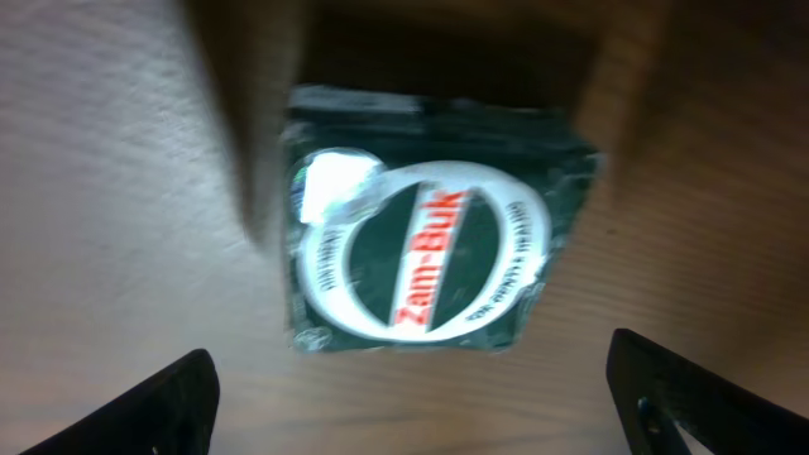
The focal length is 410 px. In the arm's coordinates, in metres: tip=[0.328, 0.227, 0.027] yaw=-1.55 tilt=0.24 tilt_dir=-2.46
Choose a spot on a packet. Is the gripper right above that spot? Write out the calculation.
Packet: pixel (424, 258)
Going straight down, the gripper lands at: (394, 343)
Error right in the picture ≈ 0.007 m
Error up in the picture ≈ 0.028 m
Picture right, in the arm's axes = (cos(yaw), sin(yaw)) = (cos(-1.55), sin(-1.55)) = (0.021, -1.000)
Picture up, in the arm's axes = (-sin(yaw), cos(yaw)) = (1.000, 0.021)
Move = error right · picture right + error up · picture up = 0.007 · (0.021, -1.000) + 0.028 · (1.000, 0.021) = (0.028, -0.006) m
New position = tip + move = (0.328, 0.227) + (0.028, -0.006) = (0.356, 0.221) m
Length of the move = √(0.028² + (-0.006)²) = 0.029 m
Lined up (within 0.02 m)? 0.029 ≥ 0.02, so no
